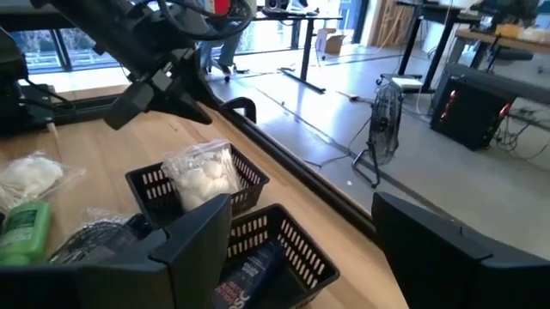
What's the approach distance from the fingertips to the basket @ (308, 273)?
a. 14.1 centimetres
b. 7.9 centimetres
a
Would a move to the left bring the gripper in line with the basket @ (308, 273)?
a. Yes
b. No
b
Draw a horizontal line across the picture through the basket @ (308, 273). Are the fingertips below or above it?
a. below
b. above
b
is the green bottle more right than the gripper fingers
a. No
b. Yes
a
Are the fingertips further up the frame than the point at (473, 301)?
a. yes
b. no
a
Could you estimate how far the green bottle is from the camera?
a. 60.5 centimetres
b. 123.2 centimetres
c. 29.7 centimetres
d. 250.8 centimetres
c
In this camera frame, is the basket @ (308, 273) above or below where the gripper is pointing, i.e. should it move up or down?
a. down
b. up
a
